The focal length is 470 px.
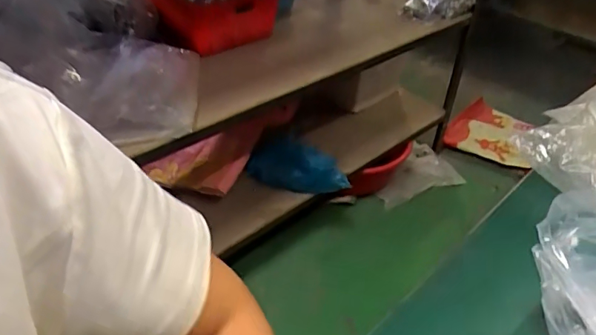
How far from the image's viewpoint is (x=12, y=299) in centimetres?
21.4

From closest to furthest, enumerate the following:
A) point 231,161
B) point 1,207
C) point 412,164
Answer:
point 1,207 → point 231,161 → point 412,164

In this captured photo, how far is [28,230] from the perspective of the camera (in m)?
0.214

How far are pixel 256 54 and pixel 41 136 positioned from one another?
892 millimetres

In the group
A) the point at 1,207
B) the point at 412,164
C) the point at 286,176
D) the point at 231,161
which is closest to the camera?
the point at 1,207

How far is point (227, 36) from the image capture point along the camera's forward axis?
1.089m

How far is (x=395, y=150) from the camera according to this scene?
4.850ft

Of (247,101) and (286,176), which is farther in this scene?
(286,176)

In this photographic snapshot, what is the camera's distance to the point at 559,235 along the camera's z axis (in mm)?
417

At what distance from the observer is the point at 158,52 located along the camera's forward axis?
1.064 meters

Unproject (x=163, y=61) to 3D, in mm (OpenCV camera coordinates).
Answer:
(-299, -237, 1047)

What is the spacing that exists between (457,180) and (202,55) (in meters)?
1.037

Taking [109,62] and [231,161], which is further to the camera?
[231,161]

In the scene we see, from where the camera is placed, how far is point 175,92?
95.3 centimetres

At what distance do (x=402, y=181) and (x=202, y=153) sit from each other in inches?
30.08

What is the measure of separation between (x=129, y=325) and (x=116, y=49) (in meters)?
0.908

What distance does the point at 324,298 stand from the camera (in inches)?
52.81

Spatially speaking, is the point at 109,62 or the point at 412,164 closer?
the point at 109,62

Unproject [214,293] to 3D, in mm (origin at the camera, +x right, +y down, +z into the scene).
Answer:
(-63, 95, 357)

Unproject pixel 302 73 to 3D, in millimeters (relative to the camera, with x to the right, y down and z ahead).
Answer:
(11, -209, 1042)

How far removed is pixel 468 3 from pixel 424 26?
0.124 m

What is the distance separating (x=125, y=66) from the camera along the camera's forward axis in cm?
100.7

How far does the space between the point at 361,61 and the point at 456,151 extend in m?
0.857
